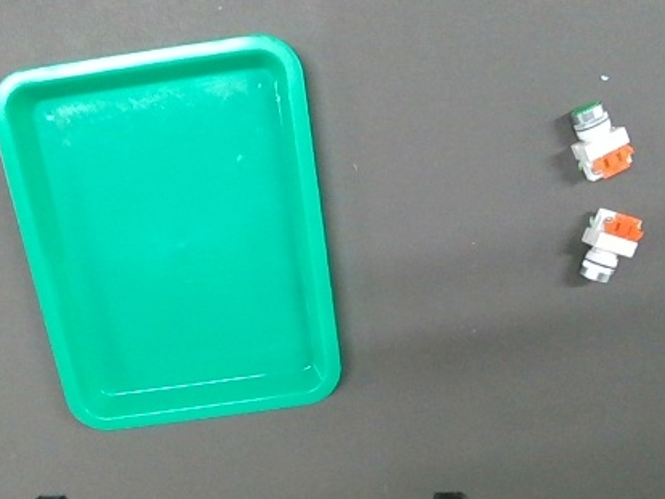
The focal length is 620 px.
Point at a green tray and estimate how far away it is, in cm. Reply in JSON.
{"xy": [162, 172], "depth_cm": 55.8}
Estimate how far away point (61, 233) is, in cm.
57.1
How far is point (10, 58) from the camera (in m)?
0.530
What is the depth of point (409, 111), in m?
0.546
